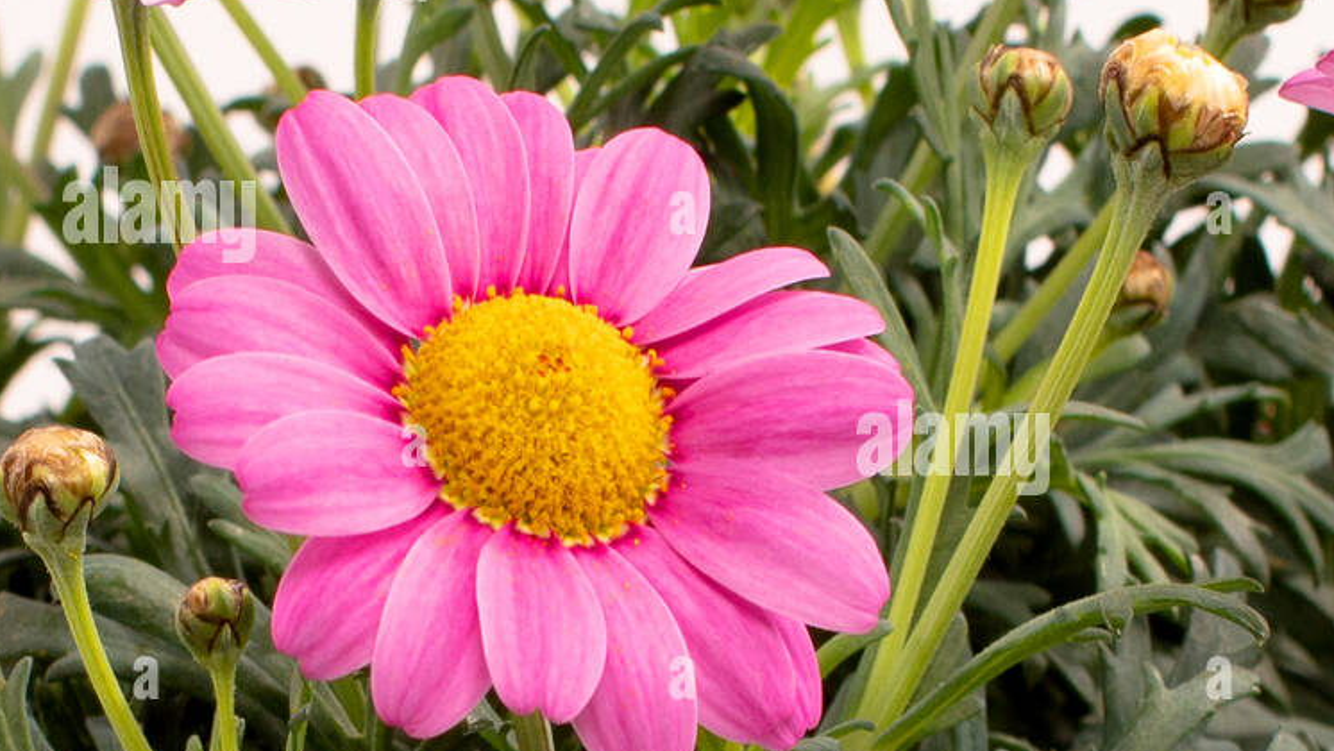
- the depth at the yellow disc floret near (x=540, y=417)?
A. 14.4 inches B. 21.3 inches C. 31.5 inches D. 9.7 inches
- D.
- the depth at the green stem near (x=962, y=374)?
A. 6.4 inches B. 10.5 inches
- B.
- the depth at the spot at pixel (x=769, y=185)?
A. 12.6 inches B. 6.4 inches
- A.
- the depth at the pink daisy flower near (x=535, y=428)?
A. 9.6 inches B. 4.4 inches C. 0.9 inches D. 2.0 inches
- A.
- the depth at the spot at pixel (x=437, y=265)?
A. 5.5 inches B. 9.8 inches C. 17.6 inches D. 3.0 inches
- B.
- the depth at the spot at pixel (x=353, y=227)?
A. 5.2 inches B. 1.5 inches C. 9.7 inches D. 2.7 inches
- C.
